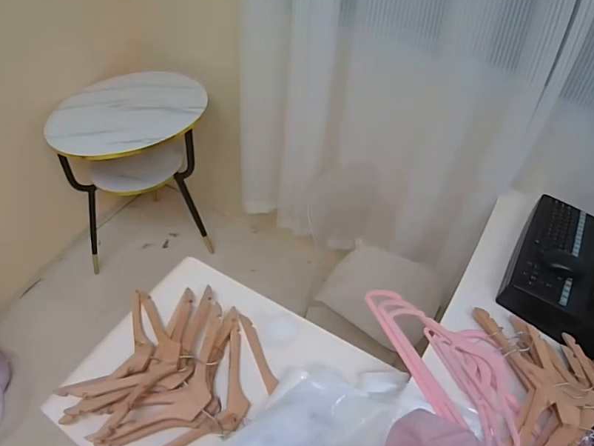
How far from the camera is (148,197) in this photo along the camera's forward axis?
2007 millimetres

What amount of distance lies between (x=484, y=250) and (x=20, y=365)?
150.4cm

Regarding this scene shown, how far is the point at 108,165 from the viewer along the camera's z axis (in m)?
1.480

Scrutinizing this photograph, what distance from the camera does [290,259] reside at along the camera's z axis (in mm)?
1707

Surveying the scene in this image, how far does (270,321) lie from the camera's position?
90.8 cm

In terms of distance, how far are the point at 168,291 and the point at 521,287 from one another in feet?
2.469

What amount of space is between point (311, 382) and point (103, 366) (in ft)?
1.344

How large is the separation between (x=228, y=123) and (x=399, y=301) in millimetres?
1209

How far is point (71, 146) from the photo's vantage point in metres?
1.287

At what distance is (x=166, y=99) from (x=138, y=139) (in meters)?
0.166

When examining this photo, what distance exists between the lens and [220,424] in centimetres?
74.0

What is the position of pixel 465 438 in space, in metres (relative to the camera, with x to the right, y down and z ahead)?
(0.186, 0.226, 0.427)

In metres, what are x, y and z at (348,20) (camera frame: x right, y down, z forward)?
(0.138, -0.546, 1.128)

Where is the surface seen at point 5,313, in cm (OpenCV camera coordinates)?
(-110.6, 30.0, 144.2)

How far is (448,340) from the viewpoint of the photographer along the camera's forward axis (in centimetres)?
79.3

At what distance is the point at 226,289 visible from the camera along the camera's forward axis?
95.2 cm

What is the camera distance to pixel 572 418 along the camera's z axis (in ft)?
2.035
